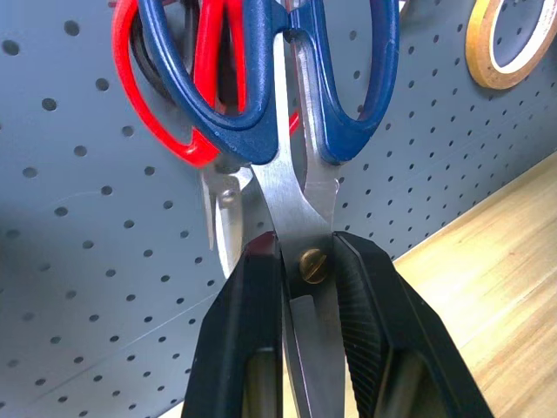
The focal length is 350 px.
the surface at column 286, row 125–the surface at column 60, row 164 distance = 5 in
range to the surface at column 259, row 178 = 3 in
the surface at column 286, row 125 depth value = 3 in
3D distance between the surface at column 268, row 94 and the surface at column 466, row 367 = 3 in
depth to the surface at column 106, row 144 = 7 in
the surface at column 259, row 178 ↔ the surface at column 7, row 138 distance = 6 in
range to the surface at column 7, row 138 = 6 in
